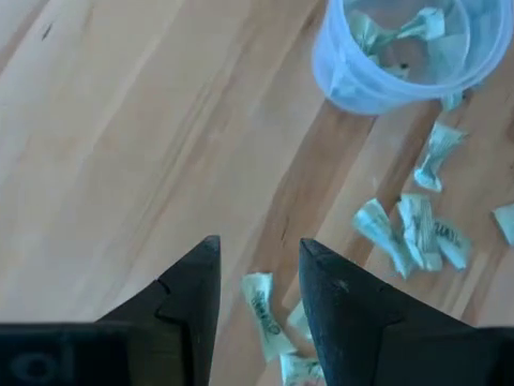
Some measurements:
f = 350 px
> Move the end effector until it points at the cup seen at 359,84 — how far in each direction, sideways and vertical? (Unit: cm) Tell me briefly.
6.9cm right and 4.8cm up.
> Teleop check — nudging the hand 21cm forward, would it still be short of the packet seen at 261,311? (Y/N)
N.
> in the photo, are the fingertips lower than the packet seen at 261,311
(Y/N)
N.
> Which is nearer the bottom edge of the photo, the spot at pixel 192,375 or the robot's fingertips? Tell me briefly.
The spot at pixel 192,375 is nearer the bottom of the photo than the robot's fingertips.
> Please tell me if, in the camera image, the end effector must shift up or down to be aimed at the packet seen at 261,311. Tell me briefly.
Down, toward the packet seen at 261,311.
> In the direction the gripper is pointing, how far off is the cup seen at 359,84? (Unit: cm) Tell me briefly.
Roughly 13.3cm.
